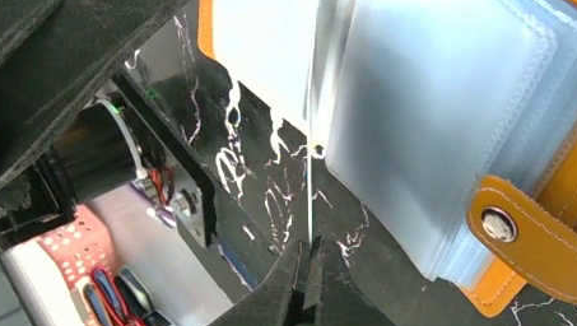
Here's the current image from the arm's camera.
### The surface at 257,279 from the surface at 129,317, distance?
Around 42.3cm.

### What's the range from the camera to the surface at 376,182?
I'd say 17.1cm.

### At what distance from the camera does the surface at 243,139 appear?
Depth: 27.7cm.

